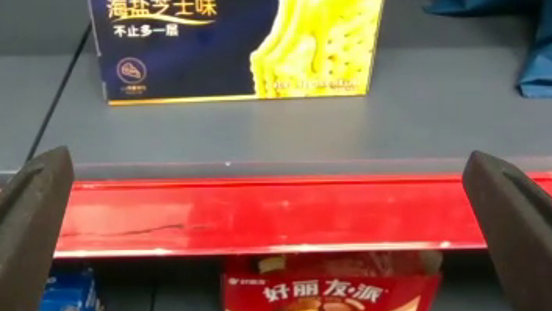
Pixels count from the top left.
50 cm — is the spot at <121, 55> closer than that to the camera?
Yes
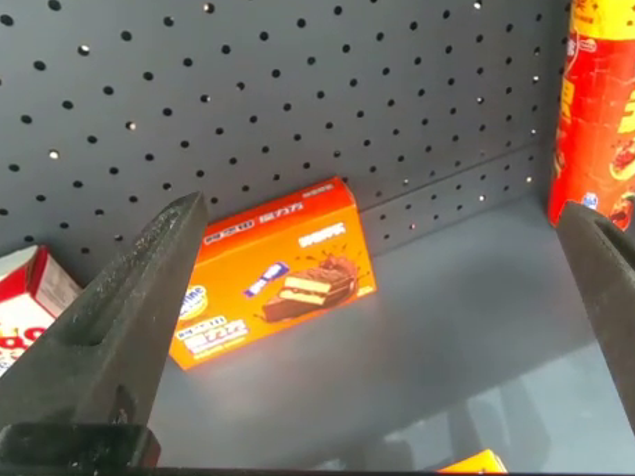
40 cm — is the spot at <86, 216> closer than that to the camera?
Yes
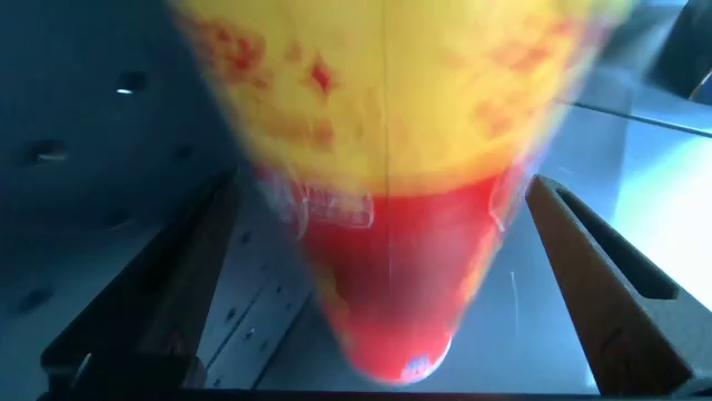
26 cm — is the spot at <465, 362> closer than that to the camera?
Yes
